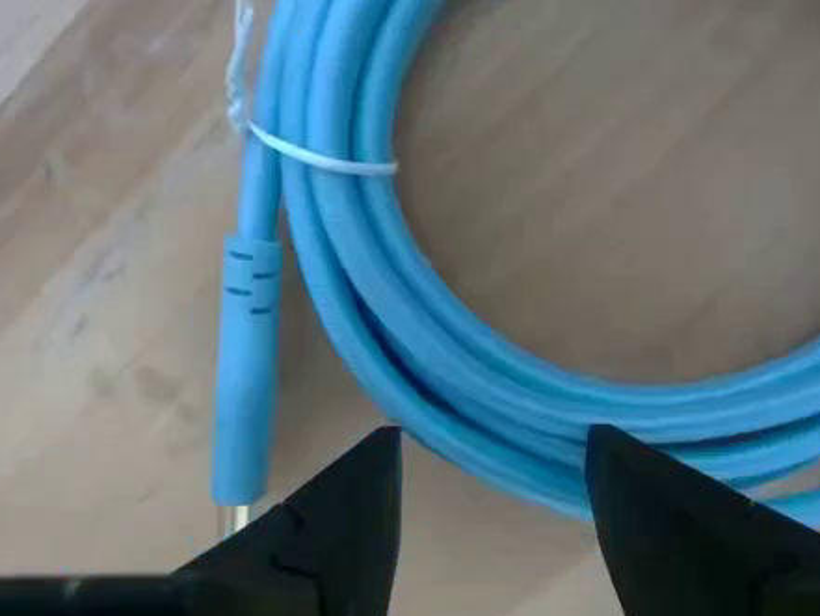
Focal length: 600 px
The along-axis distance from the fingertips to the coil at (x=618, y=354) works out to 13 millimeters.
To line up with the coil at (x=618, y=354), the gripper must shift right.
